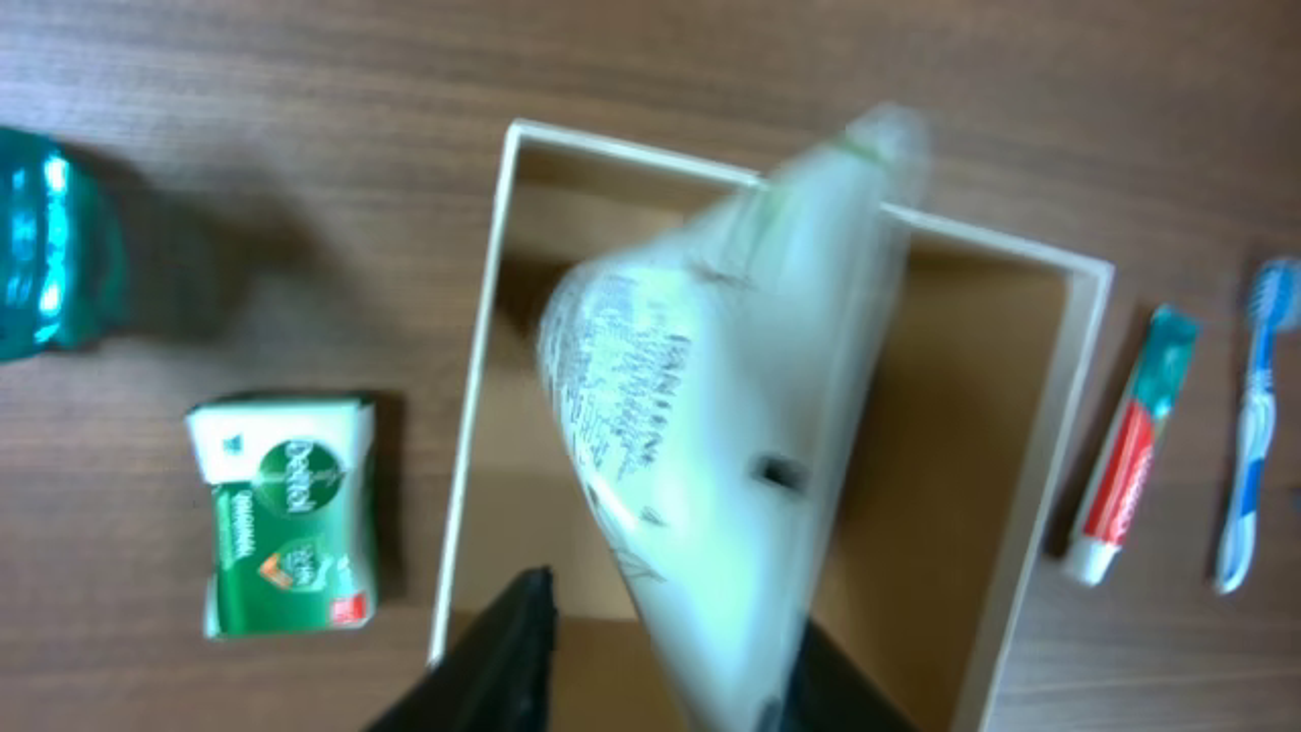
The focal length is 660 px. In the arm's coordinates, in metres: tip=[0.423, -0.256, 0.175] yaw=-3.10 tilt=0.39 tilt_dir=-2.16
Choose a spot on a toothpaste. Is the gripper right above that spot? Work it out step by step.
Toothpaste: at (1159, 373)
Where the gripper would land: (546, 385)
Error right in the image ≈ 0.302 m
Error up in the image ≈ -0.001 m
Image right, in the arm's axes = (cos(yaw), sin(yaw)) = (cos(-3.10), sin(-3.10)) = (-0.999, -0.042)
Image up, in the arm's axes = (-sin(yaw), cos(yaw)) = (0.042, -0.999)
Move = error right × image right + error up × image up = 0.302 × (-0.999, -0.042) + (-0.001) × (0.042, -0.999) = (-0.302, -0.012) m
Goal = tip + move = (0.423, -0.256) + (-0.302, -0.012) = (0.121, -0.268) m
Length of the move = √((-0.302)² + (-0.012)²) = 0.302 m
Lined up (within 0.02 m)? 0.302 ≥ 0.02, so no
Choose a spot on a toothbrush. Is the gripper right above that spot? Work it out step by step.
Toothbrush: at (1234, 545)
Where the gripper would land: (546, 385)
Error right in the image ≈ 0.382 m
Error up in the image ≈ -0.103 m
Image right, in the arm's axes = (cos(yaw), sin(yaw)) = (cos(-3.10), sin(-3.10)) = (-0.999, -0.042)
Image up, in the arm's axes = (-sin(yaw), cos(yaw)) = (0.042, -0.999)
Move = error right × image right + error up × image up = 0.382 × (-0.999, -0.042) + (-0.103) × (0.042, -0.999) = (-0.386, 0.087) m
Goal = tip + move = (0.423, -0.256) + (-0.386, 0.087) = (0.037, -0.169) m
Length of the move = √((-0.386)² + 0.087²) = 0.396 m
Lined up (within 0.02 m)? 0.396 ≥ 0.02, so no
